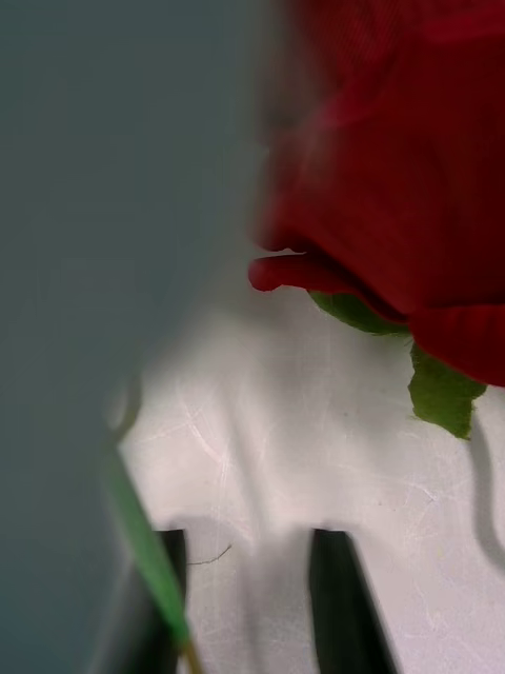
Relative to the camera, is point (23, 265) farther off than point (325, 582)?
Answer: Yes
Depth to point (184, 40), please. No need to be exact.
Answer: 10 centimeters
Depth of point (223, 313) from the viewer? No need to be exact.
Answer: 10 centimeters
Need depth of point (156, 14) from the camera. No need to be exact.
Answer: 10 centimeters
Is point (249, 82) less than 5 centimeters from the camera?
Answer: No
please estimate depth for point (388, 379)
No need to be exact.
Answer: 10 centimeters
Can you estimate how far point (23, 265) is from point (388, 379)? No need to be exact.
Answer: 10 centimeters
